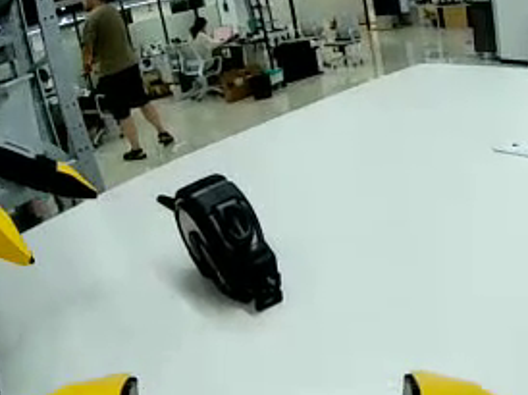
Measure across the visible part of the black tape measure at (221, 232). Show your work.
Physical size ≈ 10.7 cm
Edge pixels: (193, 183), (264, 307)
Apparent size = √((264 - 193)² + (307 - 183)²) = 143 px
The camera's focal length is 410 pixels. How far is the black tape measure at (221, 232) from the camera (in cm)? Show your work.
Depth = focal length · physical size / apparent size = 410 · 10.7 / 143 = 30.7 cm
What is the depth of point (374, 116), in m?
0.699
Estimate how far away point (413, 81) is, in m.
0.918
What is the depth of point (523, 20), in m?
4.079
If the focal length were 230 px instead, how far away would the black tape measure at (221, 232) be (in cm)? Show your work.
Depth = focal length · physical size / apparent size = 230 · 10.7 / 143 = 17.2 cm
